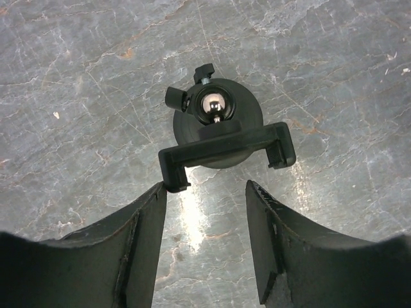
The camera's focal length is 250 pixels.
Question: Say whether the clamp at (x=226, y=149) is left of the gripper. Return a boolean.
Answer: false

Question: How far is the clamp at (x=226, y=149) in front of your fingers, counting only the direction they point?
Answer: 6 mm

